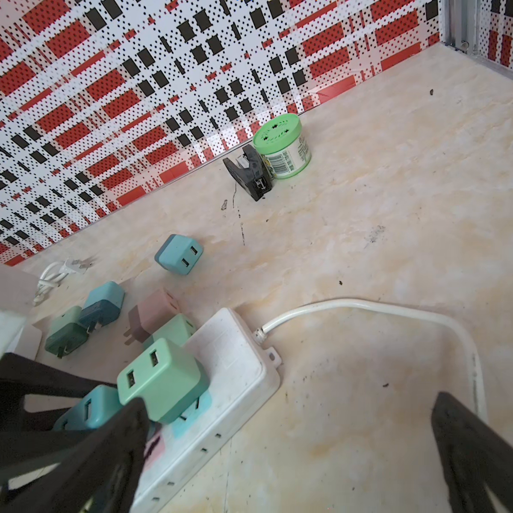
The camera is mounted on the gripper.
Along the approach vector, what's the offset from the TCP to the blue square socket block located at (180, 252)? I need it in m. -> The blue square socket block located at (180, 252): 0.249 m.
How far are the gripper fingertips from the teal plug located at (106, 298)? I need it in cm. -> About 34.4 cm straight-line.
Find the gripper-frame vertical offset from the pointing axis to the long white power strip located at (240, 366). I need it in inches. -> The up/down offset of the long white power strip located at (240, 366) from the tool axis, in the end effector's frame, is 3.1 in down.
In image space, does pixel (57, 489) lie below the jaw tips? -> Yes.
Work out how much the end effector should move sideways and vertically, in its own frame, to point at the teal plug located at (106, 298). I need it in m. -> Aligning the claw with the teal plug located at (106, 298) in the gripper frame takes 0.221 m left and 0.122 m down.
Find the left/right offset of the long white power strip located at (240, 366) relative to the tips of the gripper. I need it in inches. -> About 1.3 in left, I think.
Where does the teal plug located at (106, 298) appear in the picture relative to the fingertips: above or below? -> In the picture, the teal plug located at (106, 298) is above the fingertips.
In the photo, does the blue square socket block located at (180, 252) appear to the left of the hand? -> yes
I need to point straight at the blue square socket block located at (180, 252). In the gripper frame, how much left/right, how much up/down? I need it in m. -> To center the blue square socket block located at (180, 252) on the tool axis, the gripper moves 0.125 m left and 0.070 m down.
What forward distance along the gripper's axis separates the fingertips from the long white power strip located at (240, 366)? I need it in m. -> 0.092 m ahead.
